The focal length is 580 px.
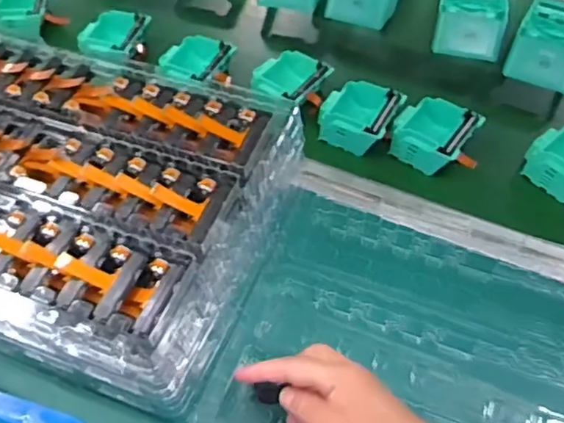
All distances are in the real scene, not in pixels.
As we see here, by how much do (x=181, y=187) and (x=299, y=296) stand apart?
146 millimetres

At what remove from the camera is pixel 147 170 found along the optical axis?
19.53 inches

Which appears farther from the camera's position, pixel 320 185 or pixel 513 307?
pixel 320 185

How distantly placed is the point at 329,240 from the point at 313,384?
0.659 ft

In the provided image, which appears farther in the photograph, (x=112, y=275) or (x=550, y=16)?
(x=550, y=16)

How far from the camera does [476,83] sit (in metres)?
0.697

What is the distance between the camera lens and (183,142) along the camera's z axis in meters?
0.516

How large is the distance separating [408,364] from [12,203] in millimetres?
362

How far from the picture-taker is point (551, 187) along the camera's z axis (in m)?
0.591

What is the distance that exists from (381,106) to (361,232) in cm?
16.5

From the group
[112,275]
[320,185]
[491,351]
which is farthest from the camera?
[320,185]

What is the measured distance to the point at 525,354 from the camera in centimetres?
48.0

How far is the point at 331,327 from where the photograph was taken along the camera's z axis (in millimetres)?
509

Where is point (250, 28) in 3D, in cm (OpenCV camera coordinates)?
(-4.2, -25.0, 79.5)

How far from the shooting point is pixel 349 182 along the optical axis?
0.603 meters

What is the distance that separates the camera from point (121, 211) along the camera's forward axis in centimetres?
47.4

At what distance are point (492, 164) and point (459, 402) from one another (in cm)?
27.5

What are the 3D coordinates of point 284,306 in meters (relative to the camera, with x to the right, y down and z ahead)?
(0.003, 0.087, 0.518)

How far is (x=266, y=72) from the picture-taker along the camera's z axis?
2.209 ft

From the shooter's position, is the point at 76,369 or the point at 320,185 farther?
the point at 320,185

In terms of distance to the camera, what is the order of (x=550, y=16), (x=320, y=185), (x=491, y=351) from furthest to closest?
1. (x=550, y=16)
2. (x=320, y=185)
3. (x=491, y=351)

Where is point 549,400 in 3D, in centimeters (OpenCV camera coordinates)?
(22.0, 15.5, 46.2)

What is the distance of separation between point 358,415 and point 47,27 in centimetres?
69.6
